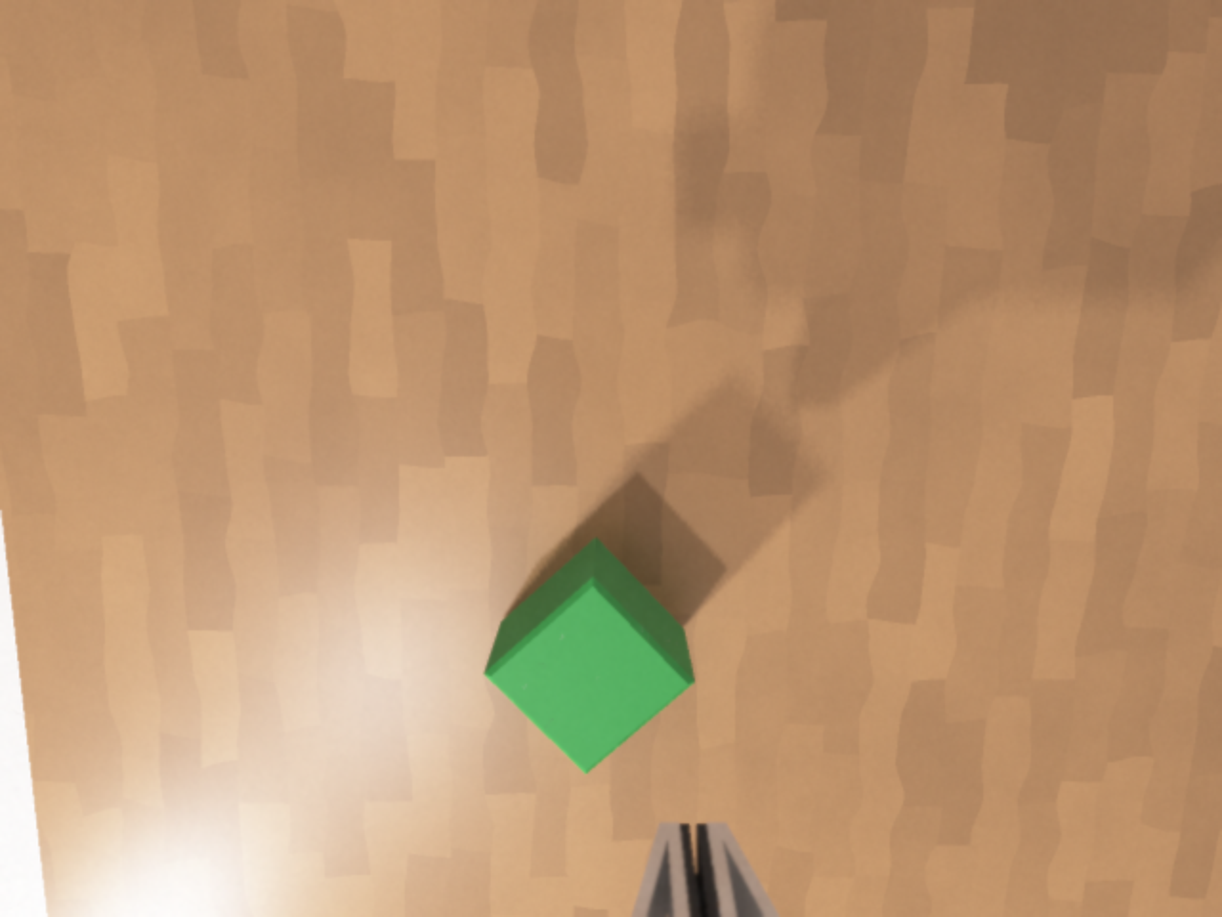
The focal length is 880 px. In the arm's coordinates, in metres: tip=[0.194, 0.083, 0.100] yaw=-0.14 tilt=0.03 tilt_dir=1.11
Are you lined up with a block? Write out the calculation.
Block: at (590, 656)
Spot straight below the gripper: (663, 649)
Gap right in the image ≈ -0.017 m
Gap up in the image ≈ 0.000 m
Image right, in the arm's axes = (cos(yaw), sin(yaw)) = (cos(-0.14), sin(-0.14)) = (0.990, -0.140)
Image up, in the arm's axes = (-sin(yaw), cos(yaw)) = (0.140, 0.990)
Move = gap right × image right + gap up × image up = -0.017 × (0.990, -0.140) + 0.000 × (0.140, 0.990) = (-0.017, 0.002) m
Goal = tip + move = (0.194, 0.083) + (-0.017, 0.002) = (0.177, 0.085) m
Length of the move = √((-0.017)² + 0.002²) = 0.017 m
Lined up (within 0.02 m)? 0.017 < 0.02, so yes
